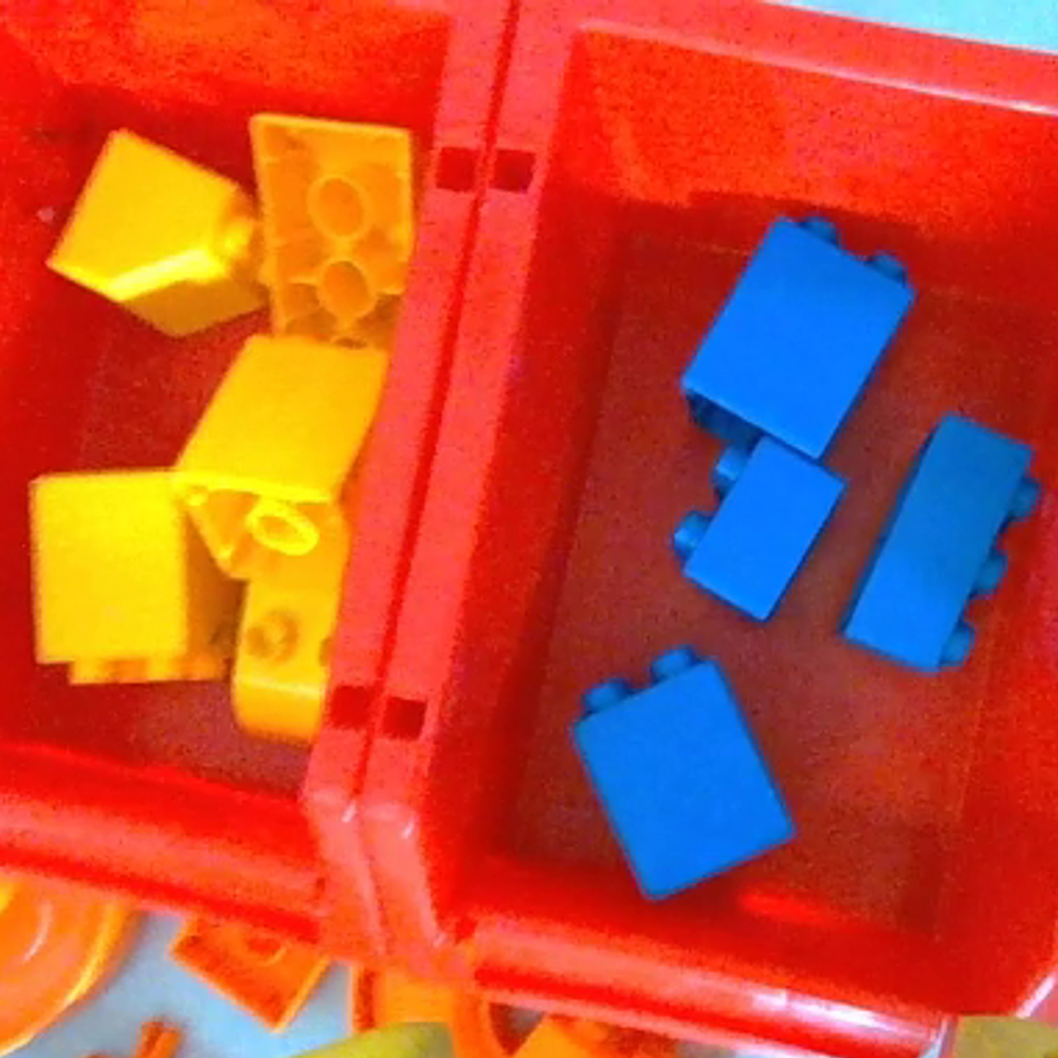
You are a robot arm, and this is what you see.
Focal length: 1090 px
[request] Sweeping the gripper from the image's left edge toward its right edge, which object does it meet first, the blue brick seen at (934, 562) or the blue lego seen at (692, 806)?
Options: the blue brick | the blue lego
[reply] the blue lego
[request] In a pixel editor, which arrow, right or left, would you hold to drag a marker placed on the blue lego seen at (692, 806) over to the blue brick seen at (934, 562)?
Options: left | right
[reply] right
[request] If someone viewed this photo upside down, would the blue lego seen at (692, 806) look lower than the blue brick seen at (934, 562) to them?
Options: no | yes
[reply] no
